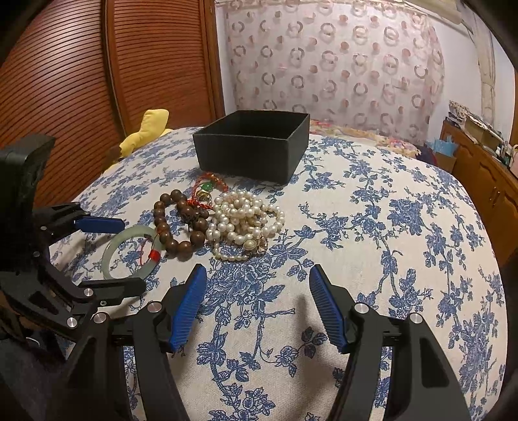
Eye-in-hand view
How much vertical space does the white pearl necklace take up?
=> It's 20 mm tall.
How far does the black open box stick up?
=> Its top is 57 mm up.
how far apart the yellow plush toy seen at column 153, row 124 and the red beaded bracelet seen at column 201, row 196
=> Roughly 581 mm.
